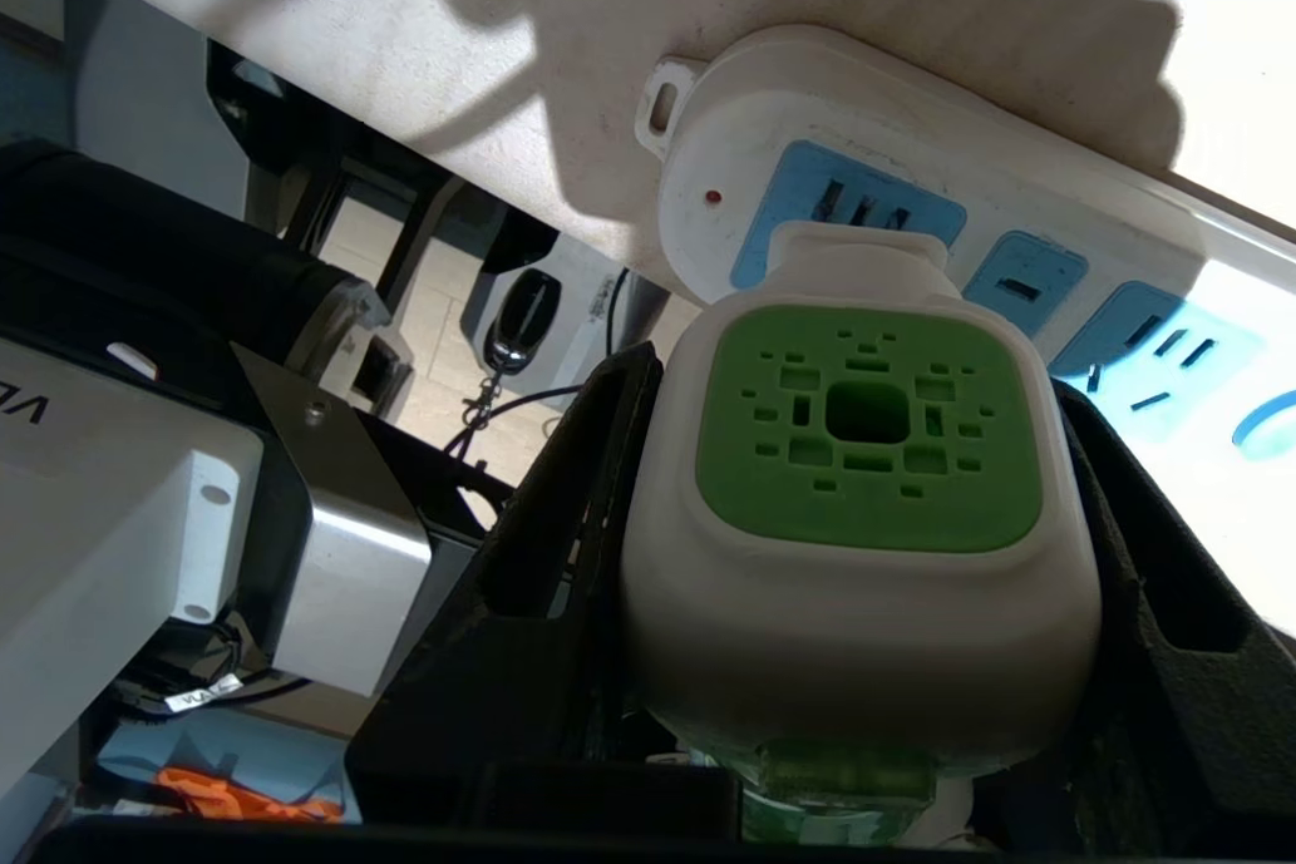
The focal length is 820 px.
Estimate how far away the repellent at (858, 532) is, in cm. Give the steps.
Actual span ≈ 4.7 cm
Opposite edges: (625, 532), (1088, 532)
Apparent span = 1088 − 625 = 463 px
Distance from the camera = focal length × actual span / apparent span = 820 × 4.7 / 463 = 8.3 cm
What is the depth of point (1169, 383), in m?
0.18
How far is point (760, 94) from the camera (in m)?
0.14
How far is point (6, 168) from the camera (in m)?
0.38
